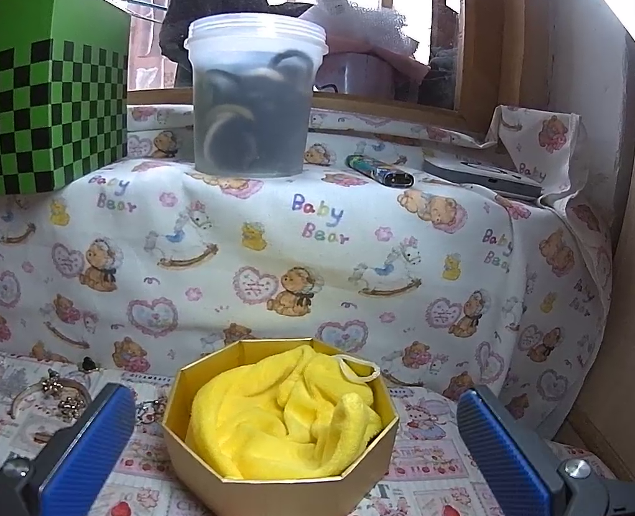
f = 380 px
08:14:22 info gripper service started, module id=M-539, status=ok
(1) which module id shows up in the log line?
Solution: the module id is M-539.
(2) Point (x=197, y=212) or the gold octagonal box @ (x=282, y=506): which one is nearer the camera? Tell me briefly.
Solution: Going with the gold octagonal box @ (x=282, y=506).
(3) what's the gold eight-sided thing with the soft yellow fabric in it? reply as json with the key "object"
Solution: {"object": "box"}
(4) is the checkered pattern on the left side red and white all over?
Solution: no, the checkered pattern is green and black.
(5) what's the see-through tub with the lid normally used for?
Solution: storing things
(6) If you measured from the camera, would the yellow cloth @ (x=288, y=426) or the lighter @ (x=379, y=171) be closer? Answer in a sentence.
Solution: The closer one is the yellow cloth.
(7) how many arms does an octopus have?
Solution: eight arms
